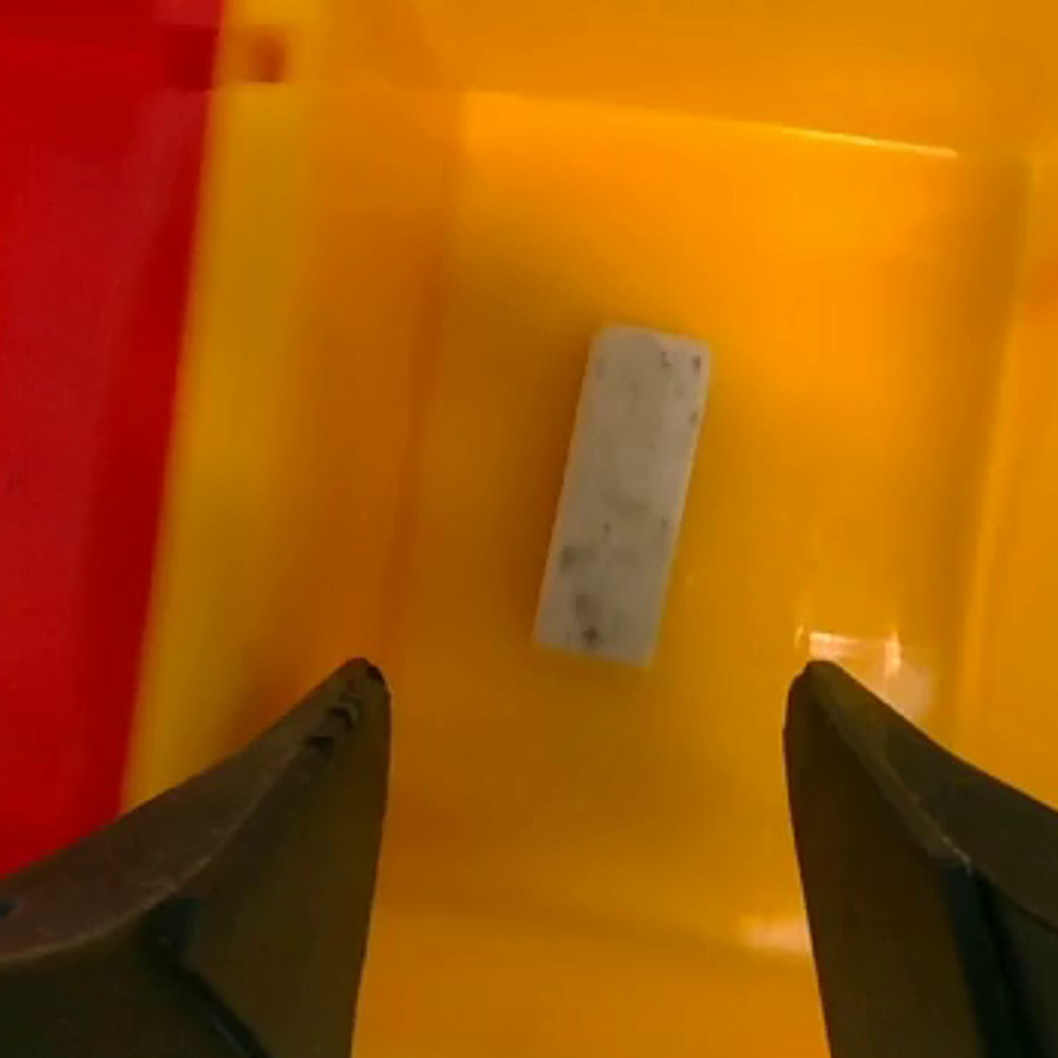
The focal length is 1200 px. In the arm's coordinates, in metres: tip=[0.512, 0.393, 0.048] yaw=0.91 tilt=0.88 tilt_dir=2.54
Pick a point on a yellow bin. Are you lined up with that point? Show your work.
Yellow bin: at (935, 125)
Going straight down, the gripper lands at: (605, 664)
Error right in the picture ≈ 0.052 m
Error up in the picture ≈ 0.082 m
Picture right, in the arm's axes = (cos(yaw), sin(yaw)) = (cos(0.91), sin(0.91)) = (0.614, 0.790)
Picture up, in the arm's axes = (-sin(yaw), cos(yaw)) = (-0.790, 0.614)
Move = error right × picture right + error up × picture up = 0.052 × (0.614, 0.790) + 0.082 × (-0.790, 0.614) = (-0.033, 0.091) m
Goal = tip + move = (0.512, 0.393) + (-0.033, 0.091) = (0.479, 0.484) m
Distance to move = √((-0.033)² + 0.091²) = 0.097 m
Lined up (within 0.02 m)? 0.097 ≥ 0.02, so no
